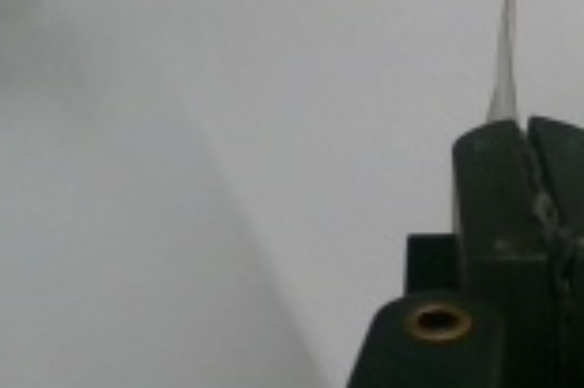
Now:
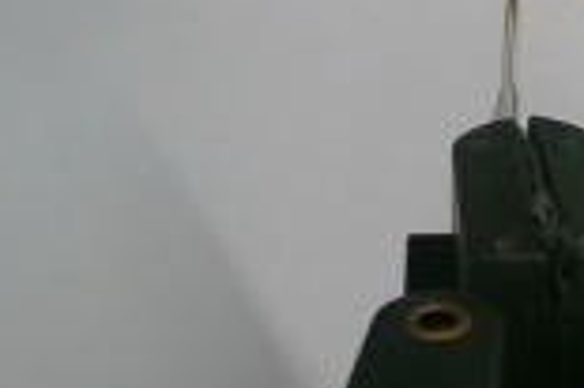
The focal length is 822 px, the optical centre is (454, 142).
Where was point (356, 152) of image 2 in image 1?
hidden
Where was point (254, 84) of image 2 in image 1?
[438, 104]
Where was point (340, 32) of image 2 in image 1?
[524, 55]
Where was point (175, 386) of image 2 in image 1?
out of view
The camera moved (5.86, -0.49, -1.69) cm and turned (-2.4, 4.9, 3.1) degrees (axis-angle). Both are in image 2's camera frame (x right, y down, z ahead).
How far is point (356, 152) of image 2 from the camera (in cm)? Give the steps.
In image 1: hidden, so can't triangulate
Depth ≈ 40.7 cm
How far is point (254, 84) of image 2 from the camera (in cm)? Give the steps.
In image 1: (438, 104)
Lens distortion: small
Without the rotation = (438, 104) rotated by (2.4, -4.9, -3.1) degrees = (364, 72)
Parallax in x = 364 - 254 = 110 px
Pixels from centre = 364 - 454 = -90 px
Depth = (focal length × move right - pixels from centre × move ahead) / parallax = (822 × 5.86 - (-90) × (-1.69)) / 110 = (4816.92 - 152.1) / 110 = 4664.82 / 110 = 42.4 cm
